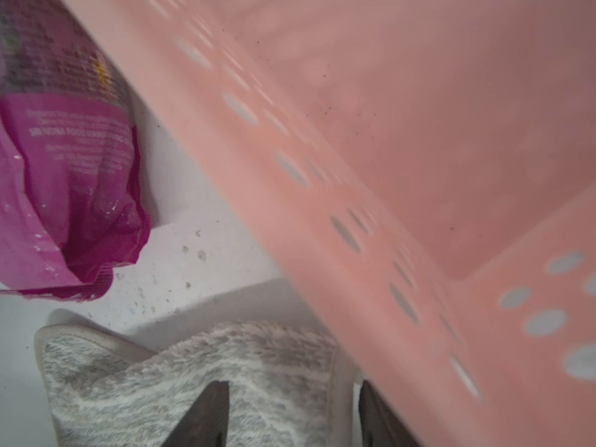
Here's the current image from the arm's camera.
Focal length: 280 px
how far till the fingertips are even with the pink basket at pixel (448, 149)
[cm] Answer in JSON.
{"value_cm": 4.2}
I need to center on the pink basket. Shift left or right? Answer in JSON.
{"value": "right"}
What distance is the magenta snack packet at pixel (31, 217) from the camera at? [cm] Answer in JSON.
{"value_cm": 10.1}
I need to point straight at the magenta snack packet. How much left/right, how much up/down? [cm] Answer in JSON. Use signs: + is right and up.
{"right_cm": -9.9, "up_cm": 4.9}
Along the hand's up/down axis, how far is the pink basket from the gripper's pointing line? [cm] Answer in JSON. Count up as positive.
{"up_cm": 7.0}
